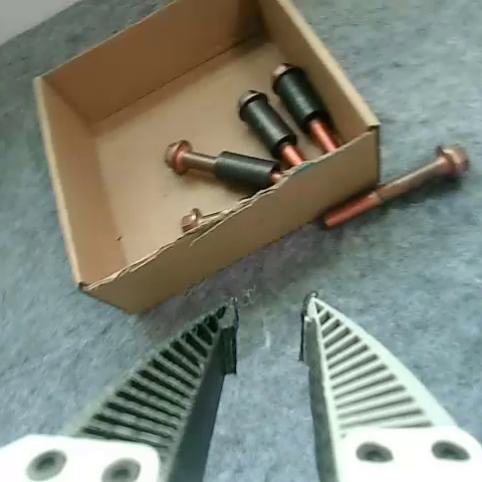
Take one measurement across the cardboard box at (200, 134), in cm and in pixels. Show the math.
Actual span ≈ 15.4 cm
Edges: (59, 213), (334, 60)
Span in the image = sqrt((334 - 59)^2 + (213 - 60)^2) = 315 px
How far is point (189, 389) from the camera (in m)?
0.095
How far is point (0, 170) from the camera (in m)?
0.337
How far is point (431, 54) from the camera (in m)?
0.264
